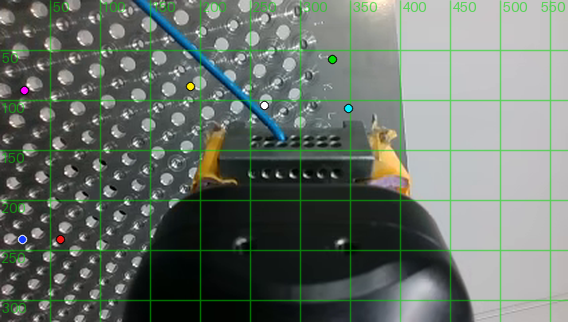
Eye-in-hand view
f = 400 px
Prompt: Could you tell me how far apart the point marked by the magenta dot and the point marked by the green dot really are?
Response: The distance is about 19.8 centimetres.

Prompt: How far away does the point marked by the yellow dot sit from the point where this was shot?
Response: The point marked by the yellow dot sits about 26.3 centimetres away.

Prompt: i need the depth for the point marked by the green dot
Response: 26.5 centimetres, roughly.

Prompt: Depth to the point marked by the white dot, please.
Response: That's 27.2 centimetres.

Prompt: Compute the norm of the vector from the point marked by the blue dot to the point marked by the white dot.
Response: Somewhere around 20.1 centimetres.

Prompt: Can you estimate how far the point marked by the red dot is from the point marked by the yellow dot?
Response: About 15.0 centimetres apart.

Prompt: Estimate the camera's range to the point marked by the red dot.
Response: I'd say 29.4 centimetres.

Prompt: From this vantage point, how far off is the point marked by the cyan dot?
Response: It's 27.8 centimetres away.

